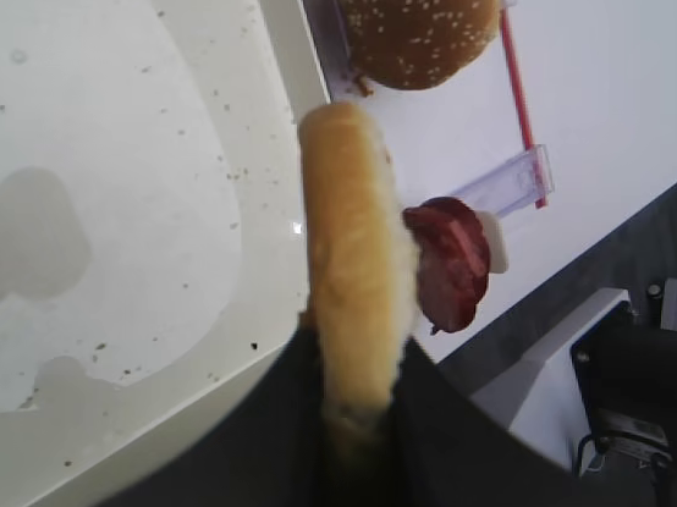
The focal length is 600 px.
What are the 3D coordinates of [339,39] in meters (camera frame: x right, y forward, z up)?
(0.000, 0.315, 0.115)

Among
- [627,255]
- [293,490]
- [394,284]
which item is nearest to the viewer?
[293,490]

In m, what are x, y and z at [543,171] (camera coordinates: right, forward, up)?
(0.151, 0.437, 0.060)

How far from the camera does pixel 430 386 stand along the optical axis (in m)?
0.087

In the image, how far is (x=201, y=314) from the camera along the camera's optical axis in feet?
0.967

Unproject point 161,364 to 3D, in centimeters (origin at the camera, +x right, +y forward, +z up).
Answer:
(-8.2, 28.6, -5.2)

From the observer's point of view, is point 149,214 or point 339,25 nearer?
point 149,214

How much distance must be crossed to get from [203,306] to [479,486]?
0.247m

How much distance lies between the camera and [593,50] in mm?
473

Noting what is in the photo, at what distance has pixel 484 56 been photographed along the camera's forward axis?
15.75 inches

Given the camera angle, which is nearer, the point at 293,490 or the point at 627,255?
the point at 293,490

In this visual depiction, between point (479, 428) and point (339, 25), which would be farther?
point (339, 25)

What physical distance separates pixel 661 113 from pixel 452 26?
376 mm

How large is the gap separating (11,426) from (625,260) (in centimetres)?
183.7

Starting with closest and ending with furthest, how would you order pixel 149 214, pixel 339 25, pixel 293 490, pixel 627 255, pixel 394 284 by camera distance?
1. pixel 293 490
2. pixel 394 284
3. pixel 149 214
4. pixel 339 25
5. pixel 627 255

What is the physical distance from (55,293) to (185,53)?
12.2 centimetres

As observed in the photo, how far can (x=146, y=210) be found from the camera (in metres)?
0.274

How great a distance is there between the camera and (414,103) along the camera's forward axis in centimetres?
36.6

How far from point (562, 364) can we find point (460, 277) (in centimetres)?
19.0

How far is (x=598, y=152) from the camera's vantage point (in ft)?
1.603

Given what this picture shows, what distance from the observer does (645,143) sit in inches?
20.89

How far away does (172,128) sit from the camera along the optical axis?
0.911 feet

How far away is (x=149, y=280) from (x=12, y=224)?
0.200 ft
